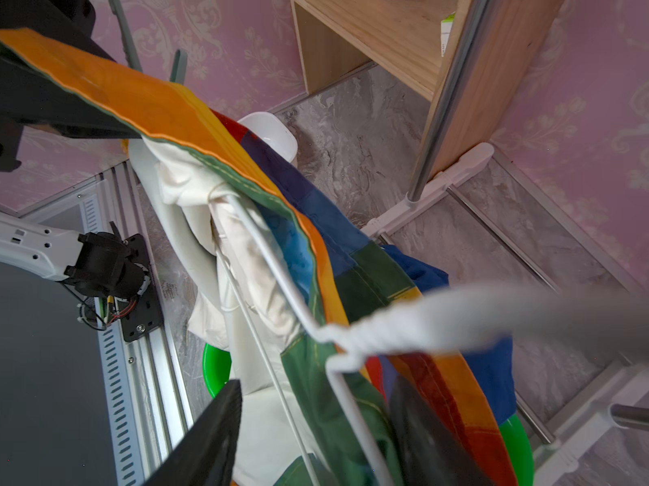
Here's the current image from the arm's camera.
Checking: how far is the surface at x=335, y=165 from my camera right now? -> Maybe 59.9cm.
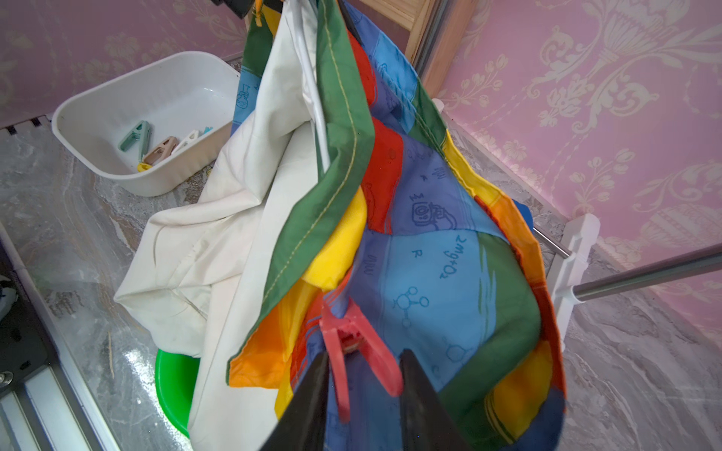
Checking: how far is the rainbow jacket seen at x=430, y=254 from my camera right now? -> Maybe 14.5cm.
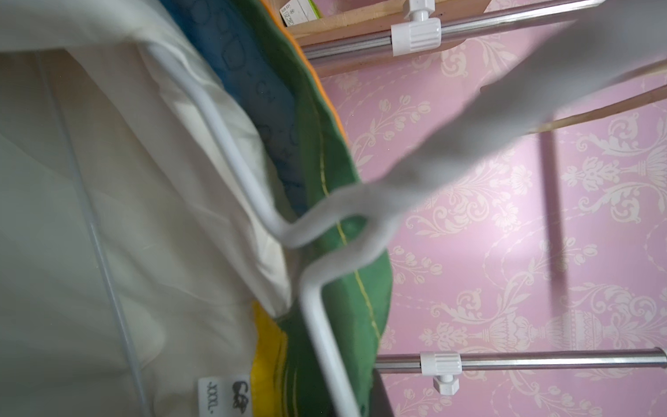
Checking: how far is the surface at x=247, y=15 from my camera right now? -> Maybe 9.1cm.
